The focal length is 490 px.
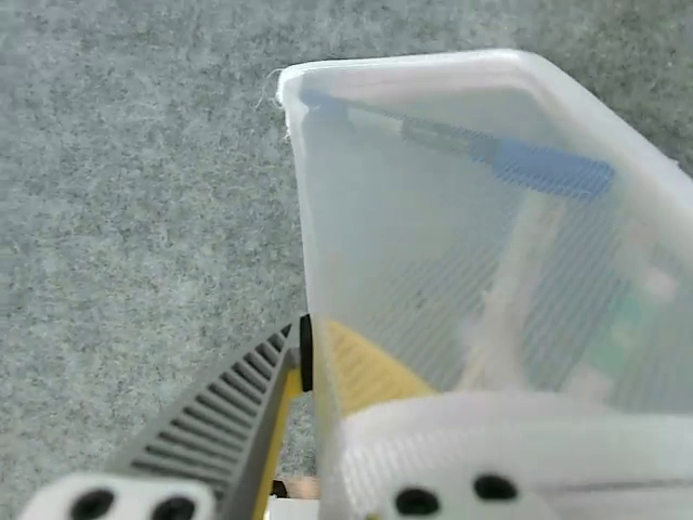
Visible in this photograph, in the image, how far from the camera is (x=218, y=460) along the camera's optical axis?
0.234 ft

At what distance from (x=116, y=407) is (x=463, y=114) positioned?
17.4cm

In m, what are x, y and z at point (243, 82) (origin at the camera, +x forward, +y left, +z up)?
(0.204, 0.038, 0.071)

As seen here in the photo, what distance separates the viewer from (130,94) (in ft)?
0.673

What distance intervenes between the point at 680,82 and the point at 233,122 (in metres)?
0.188

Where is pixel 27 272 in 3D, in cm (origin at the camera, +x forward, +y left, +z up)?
(19.0, 11.8, -0.7)

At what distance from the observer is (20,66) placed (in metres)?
0.201

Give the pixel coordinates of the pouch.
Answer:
[433,271]

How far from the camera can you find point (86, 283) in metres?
0.191

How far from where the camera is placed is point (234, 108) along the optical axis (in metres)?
0.206

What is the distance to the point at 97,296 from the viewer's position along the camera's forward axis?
0.629 feet

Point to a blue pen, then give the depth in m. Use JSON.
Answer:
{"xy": [531, 168], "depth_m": 0.177}

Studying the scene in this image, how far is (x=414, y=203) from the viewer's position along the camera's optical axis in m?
0.173

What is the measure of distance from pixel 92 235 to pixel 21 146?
0.054 m

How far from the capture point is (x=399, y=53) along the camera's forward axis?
0.200 m

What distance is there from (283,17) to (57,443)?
19.1 centimetres
